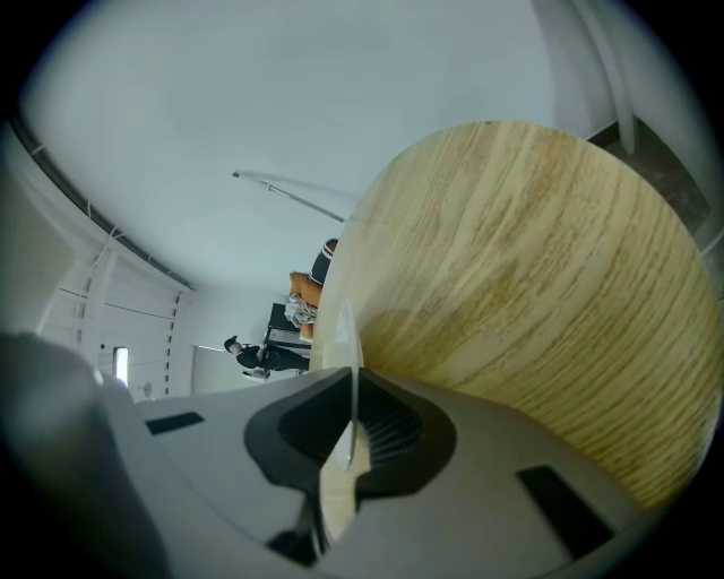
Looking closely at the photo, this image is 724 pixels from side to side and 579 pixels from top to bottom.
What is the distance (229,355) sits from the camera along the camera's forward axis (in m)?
2.542

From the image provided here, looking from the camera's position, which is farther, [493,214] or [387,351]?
[387,351]

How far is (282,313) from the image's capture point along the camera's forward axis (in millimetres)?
2395

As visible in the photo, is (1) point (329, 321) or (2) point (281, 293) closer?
(1) point (329, 321)

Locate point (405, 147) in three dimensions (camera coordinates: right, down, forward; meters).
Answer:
(0.145, -0.446, 0.451)

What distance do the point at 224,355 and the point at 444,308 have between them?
3714 mm

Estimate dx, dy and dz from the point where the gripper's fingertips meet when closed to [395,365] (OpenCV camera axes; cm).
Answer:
(3.3, 0.6, 1.2)

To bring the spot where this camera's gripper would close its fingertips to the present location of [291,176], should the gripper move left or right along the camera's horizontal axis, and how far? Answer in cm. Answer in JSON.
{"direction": "left", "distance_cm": 26.5}

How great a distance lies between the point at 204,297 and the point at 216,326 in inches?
22.17

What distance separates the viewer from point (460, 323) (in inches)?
3.10

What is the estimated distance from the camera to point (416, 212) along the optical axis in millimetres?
134

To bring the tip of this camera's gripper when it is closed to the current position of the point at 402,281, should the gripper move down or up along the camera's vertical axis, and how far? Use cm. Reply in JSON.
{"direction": "up", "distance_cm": 5.7}

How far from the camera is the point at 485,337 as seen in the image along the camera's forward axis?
6.5 cm

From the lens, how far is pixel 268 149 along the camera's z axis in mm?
455

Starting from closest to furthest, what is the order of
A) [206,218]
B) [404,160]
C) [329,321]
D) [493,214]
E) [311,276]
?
[493,214]
[404,160]
[329,321]
[206,218]
[311,276]

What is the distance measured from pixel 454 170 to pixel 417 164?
0.196 feet

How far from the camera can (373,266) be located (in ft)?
0.636

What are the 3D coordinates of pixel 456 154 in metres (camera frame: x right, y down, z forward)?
(0.070, -0.096, 0.097)

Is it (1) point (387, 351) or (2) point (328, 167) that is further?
(2) point (328, 167)

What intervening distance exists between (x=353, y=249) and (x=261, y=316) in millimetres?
3043

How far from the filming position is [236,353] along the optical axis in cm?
213.6

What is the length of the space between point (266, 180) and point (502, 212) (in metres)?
0.800

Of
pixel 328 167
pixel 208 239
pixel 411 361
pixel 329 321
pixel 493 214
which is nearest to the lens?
pixel 493 214

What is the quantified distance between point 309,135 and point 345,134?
0.115m

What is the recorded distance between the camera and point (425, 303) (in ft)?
0.346

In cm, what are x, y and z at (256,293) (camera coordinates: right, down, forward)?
(-185.5, 13.2, 277.0)

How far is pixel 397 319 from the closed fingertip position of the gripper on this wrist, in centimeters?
5.1
